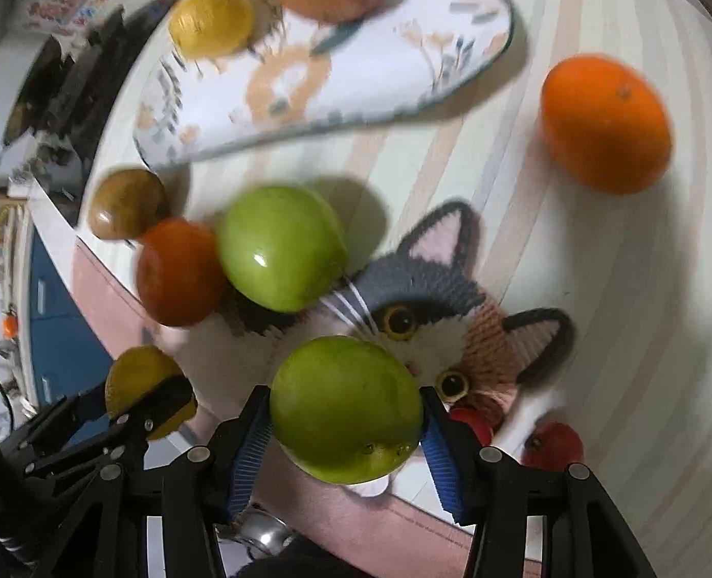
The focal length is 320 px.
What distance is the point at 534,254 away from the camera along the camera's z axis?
12.5cm

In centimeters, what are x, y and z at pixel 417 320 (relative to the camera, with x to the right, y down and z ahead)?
(2.9, 1.5, 14.5)

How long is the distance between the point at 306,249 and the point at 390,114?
6.7 centimetres

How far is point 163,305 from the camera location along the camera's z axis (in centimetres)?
14.8

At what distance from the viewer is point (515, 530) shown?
4.3 centimetres

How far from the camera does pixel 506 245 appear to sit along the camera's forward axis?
13.0cm

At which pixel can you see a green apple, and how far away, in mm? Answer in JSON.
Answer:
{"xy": [345, 409], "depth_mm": 89}

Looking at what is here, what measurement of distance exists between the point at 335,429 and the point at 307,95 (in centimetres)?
16.9

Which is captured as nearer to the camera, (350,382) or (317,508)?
(350,382)

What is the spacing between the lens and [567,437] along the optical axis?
0.102m

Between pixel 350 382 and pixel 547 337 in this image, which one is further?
pixel 547 337

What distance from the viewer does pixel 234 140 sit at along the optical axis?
6.46 inches

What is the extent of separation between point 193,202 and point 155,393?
135 millimetres

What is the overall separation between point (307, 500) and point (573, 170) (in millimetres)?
232

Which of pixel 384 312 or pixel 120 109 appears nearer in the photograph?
pixel 384 312

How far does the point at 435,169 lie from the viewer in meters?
0.141

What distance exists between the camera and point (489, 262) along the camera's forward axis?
13.3cm

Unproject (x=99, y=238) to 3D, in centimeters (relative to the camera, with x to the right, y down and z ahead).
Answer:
(-18.6, -4.2, 17.4)

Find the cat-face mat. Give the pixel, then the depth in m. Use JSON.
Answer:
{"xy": [453, 317], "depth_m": 0.139}
